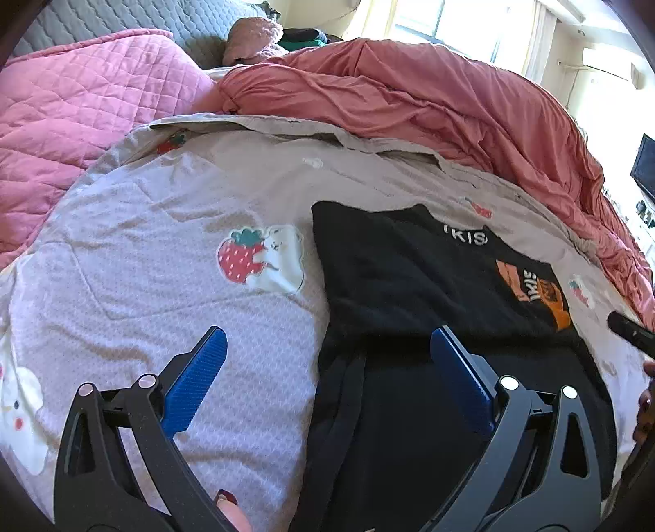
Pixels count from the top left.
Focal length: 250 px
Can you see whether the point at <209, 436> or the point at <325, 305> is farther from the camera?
the point at <325, 305>

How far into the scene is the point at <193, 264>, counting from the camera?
20.2 cm

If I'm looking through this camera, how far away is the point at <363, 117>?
47.1 cm

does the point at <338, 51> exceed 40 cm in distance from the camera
yep

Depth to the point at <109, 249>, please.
18.2 cm

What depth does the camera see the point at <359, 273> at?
20.5 cm

